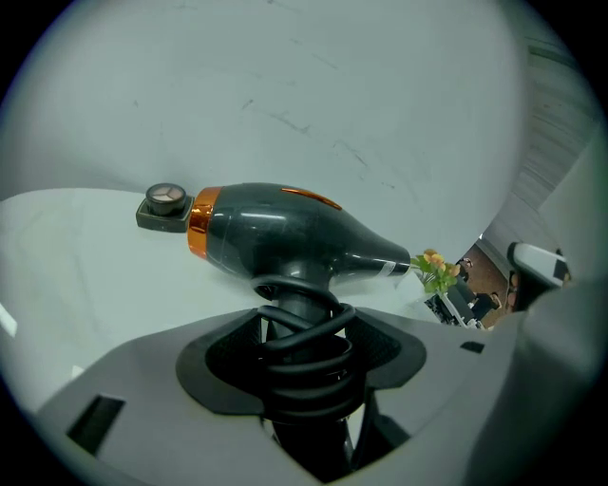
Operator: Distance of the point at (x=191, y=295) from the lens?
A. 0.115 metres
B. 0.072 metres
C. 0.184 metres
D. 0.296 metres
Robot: A. 0.115 metres
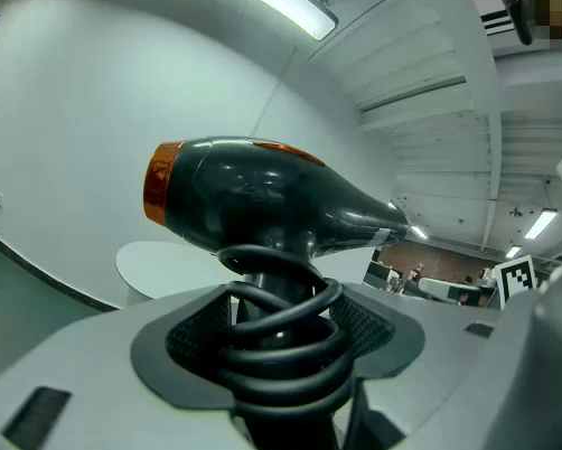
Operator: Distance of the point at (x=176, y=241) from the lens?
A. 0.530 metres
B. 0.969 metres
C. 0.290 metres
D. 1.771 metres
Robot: B. 0.969 metres
